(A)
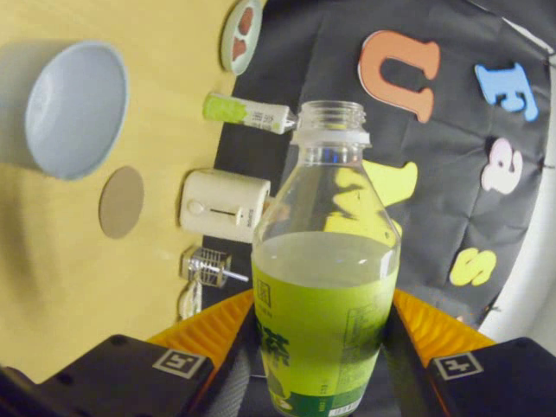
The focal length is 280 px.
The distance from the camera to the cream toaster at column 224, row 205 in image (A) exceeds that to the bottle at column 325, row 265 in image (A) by 17.5 inches.
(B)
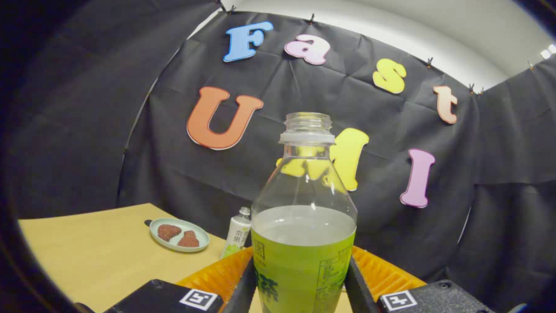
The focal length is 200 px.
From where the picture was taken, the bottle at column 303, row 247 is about 3.2 inches away.
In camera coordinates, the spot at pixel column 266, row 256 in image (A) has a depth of 3.9 inches.
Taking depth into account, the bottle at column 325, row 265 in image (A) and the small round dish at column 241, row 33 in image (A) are 24.0 inches apart.
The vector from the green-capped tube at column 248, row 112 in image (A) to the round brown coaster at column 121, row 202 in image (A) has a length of 12.4 inches.
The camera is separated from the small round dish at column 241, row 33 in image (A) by 19.2 inches.
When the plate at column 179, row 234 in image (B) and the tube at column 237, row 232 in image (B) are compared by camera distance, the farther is the plate.
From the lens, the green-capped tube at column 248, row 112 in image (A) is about 20.2 inches away.
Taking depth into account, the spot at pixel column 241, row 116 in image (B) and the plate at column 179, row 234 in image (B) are 23.2 inches apart.
